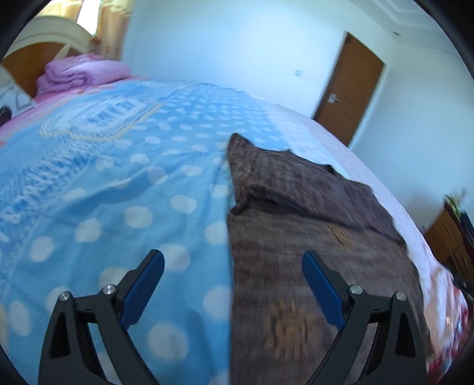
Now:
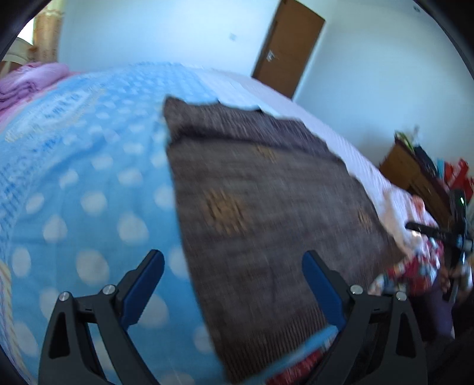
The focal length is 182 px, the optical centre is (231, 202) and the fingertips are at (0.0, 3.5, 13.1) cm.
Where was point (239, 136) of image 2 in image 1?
[316, 210]
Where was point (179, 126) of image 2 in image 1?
[247, 184]
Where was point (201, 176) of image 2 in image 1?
[270, 273]
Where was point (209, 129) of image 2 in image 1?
[283, 196]
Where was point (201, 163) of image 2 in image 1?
[271, 249]
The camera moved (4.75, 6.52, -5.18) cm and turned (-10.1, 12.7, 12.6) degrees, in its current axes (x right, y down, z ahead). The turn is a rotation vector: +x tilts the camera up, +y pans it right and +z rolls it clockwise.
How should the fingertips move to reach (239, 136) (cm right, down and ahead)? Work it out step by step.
Same point in image 1: (316, 210)
Lens distortion: too large to triangulate
Estimated depth ≈ 32.3 cm
Right of the camera ≈ 1.5 cm
Down from the camera ≈ -12.3 cm
Offset = (right, down, depth) - fingertips = (1.5, -12.3, 32.3) - (0.0, 3.5, 13.1) = (1.5, -15.8, 19.2) cm
Between the fingers? no
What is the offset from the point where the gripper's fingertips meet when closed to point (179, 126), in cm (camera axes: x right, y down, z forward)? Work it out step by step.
Same point in image 1: (247, 184)
Lens distortion: too large to triangulate
Estimated depth ≈ 27.4 cm
Right of the camera ≈ -8.8 cm
Down from the camera ≈ -12.7 cm
Offset = (right, down, depth) - fingertips = (-8.8, -12.7, 27.4) - (0.0, 3.5, 13.1) = (-8.8, -16.2, 14.3) cm
Between the fingers? no
